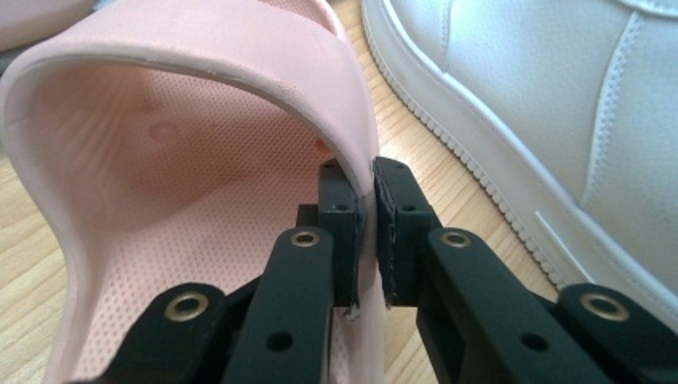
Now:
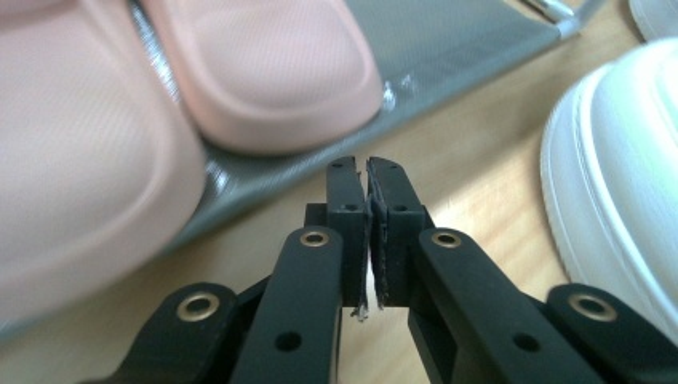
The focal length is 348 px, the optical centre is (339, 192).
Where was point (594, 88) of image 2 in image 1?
out of view
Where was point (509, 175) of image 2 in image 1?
[341, 10]
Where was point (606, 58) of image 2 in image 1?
out of view
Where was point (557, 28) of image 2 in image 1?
out of view
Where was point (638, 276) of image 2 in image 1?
[398, 34]
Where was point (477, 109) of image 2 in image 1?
out of view
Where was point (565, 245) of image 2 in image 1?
[371, 41]
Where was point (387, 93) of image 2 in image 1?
out of view
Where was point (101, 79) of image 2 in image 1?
out of view
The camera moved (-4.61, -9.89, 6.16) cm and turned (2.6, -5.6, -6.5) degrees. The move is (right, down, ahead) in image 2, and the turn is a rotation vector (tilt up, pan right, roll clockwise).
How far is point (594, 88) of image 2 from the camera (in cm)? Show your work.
In image 1: out of view, so can't triangulate
Depth ≈ 15.1 cm
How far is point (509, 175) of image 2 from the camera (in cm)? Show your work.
In image 1: (341, 10)
Lens distortion: small
Corrected for the turn = (341, 10) rotated by (-2.6, 5.6, 6.5) degrees = (394, 32)
Parallax in y = 32 - 175 = -143 px
Pixels from centre = 32 - 192 = -160 px
Depth = (focal length · move down - pixels from centre · move ahead) / parallax = (348 · (-9.89) - (-160) · 6.16) / (-143) = (-3441.72 - (-985.6)) / (-143) = -2456.12 / (-143) = 17.2 cm
